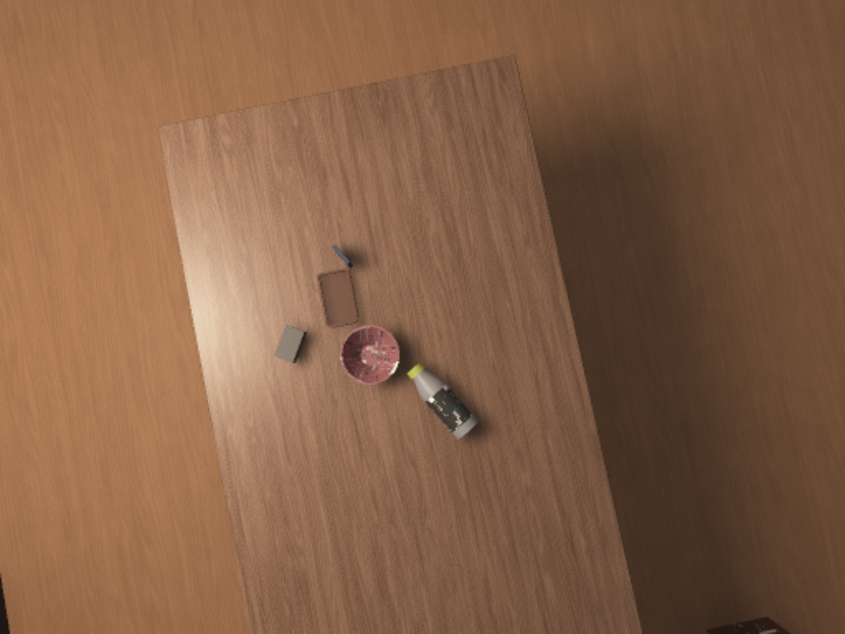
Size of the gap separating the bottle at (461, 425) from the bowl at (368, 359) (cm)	2
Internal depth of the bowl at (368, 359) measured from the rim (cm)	4
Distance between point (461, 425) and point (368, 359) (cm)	20
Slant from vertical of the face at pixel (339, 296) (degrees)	90
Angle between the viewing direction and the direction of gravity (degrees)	4
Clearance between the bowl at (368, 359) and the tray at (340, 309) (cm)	3
